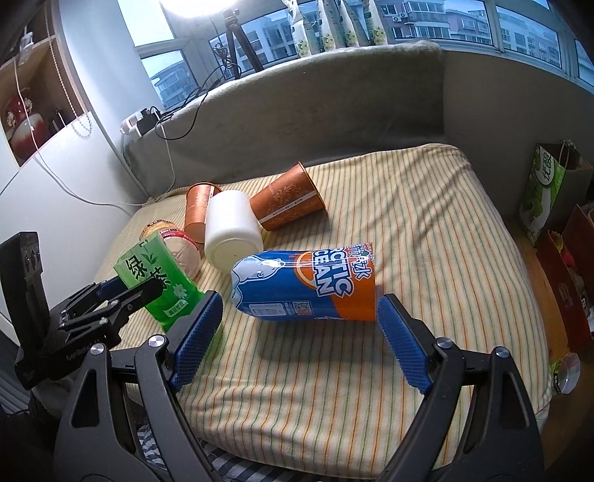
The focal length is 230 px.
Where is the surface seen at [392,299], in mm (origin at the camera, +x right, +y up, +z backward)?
(46, -32, -103)

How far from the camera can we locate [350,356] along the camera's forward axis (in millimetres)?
168

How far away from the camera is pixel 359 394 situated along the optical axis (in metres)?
0.143

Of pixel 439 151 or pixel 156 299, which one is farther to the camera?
pixel 439 151

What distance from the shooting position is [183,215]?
0.447 m

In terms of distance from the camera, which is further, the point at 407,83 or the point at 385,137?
the point at 385,137

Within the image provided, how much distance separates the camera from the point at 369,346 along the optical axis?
0.168m

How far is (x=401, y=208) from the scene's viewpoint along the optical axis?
10.40 inches

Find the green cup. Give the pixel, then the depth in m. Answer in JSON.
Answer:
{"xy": [170, 300], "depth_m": 0.174}

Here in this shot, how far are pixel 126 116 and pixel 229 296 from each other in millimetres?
749

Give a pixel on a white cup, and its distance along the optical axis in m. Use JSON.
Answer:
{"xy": [232, 230], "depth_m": 0.239}

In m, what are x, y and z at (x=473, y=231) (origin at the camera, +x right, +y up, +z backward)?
(0.197, 0.003, -0.201)

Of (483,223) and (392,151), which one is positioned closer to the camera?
(483,223)

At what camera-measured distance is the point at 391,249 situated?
0.755 ft

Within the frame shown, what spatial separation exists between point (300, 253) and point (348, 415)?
0.463ft

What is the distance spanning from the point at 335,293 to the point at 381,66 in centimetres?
37.9

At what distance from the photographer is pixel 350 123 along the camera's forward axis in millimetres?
388

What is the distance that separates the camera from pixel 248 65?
0.436 meters

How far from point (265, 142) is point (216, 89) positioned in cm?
16.7
